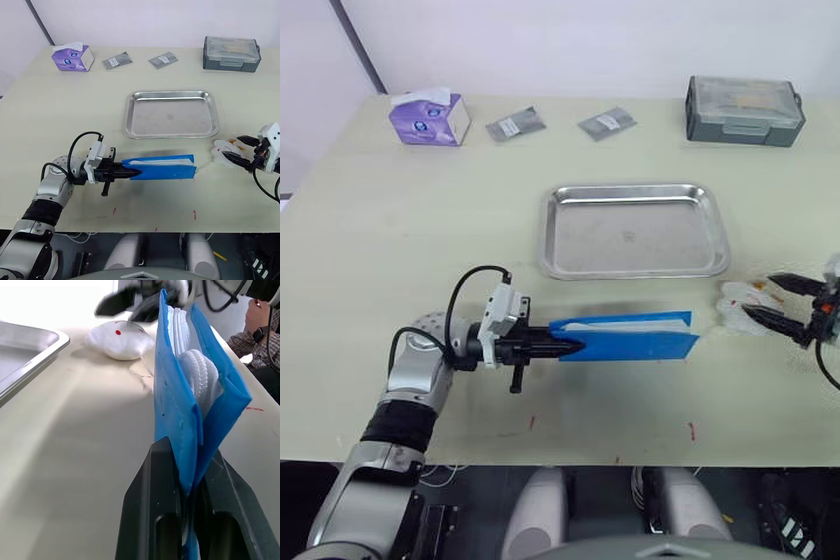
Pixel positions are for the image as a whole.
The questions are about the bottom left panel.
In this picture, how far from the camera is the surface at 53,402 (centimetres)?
Somewhere near 20.6 centimetres.
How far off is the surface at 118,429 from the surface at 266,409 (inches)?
The distance is about 6.7 inches.
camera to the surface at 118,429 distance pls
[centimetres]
About 17.8 centimetres from the camera.
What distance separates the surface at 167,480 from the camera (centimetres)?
Depth: 6.2 centimetres.
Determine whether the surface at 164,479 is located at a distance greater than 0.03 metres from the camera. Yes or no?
Yes.
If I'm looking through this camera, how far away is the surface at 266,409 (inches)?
The camera is 9.6 inches from the surface at 266,409.
